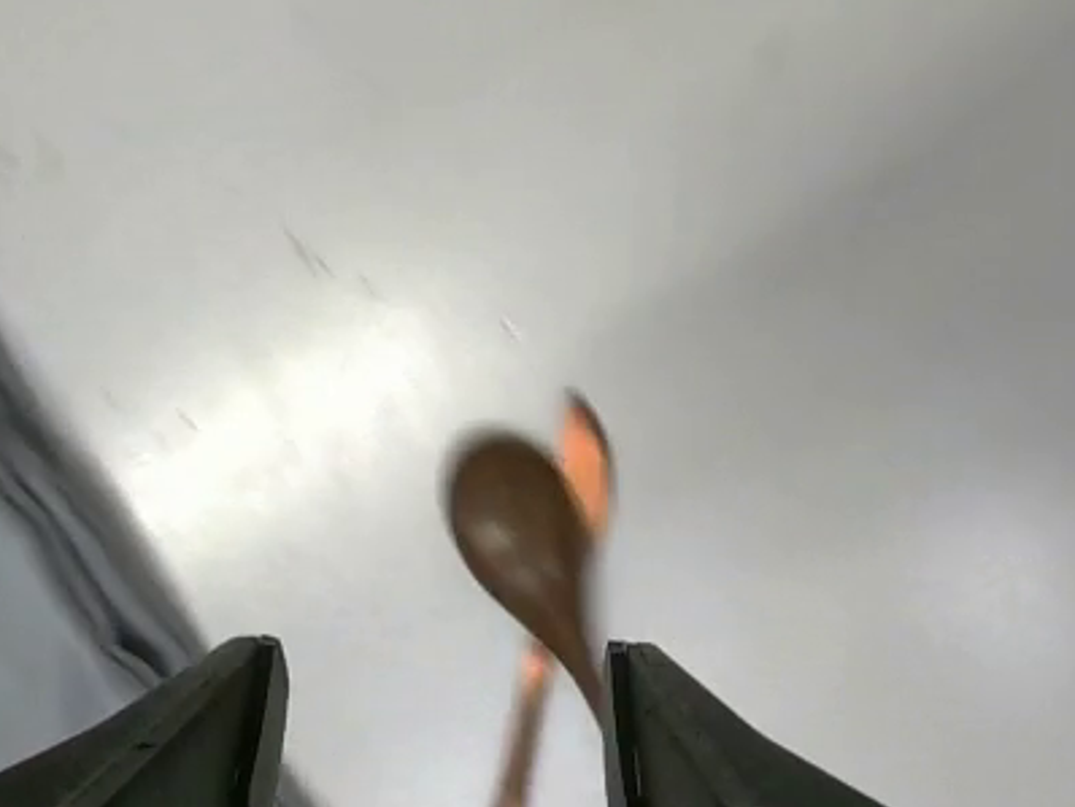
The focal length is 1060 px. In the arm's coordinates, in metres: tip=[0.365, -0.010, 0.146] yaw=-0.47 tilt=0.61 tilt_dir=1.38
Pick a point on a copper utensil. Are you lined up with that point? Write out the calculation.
Copper utensil: pixel (506, 524)
Spot straight below the gripper: (560, 460)
Offset right in the image ≈ -0.013 m
Offset up in the image ≈ -0.017 m
Image right, in the arm's axes = (cos(yaw), sin(yaw)) = (cos(-0.47), sin(-0.47)) = (0.892, -0.453)
Image up, in the arm's axes = (-sin(yaw), cos(yaw)) = (0.453, 0.892)
Move = offset right * image right + offset up * image up = -0.013 * (0.892, -0.453) + (-0.017) * (0.453, 0.892) = (-0.019, -0.009) m
New position = tip + move = (0.365, -0.010) + (-0.019, -0.009) = (0.346, -0.019) m
Distance to move = sqrt((-0.019)^2 + (-0.009)^2) = 0.021 m
Lined up (within 0.02 m)? 0.021 >= 0.02, so no
